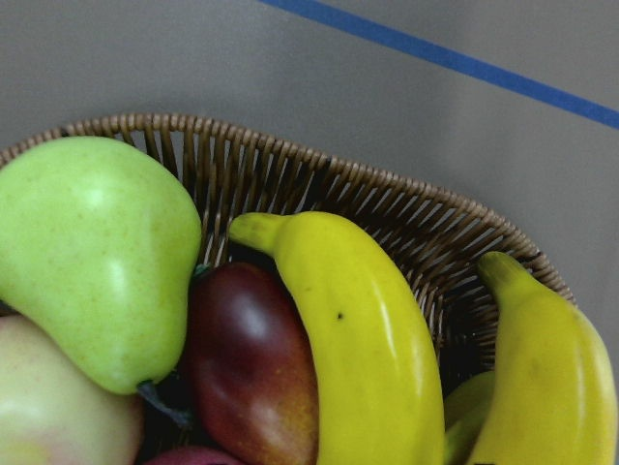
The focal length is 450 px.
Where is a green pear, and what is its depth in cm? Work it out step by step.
Position in the image: (102, 230)
Edges: (100, 138), (100, 385)
Size in pixels = 385 − 138 = 247 px
Actual size ≈ 8.2 cm
Distance from the camera = focal length × actual size / size in pixels = 450 × 8.2 / 247 = 14.9 cm
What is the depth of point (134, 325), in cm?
13.7
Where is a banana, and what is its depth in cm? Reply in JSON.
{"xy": [368, 333], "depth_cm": 13.5}
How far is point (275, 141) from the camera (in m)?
0.181
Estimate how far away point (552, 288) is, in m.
0.203
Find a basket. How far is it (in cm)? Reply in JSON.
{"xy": [235, 170], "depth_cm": 19.1}
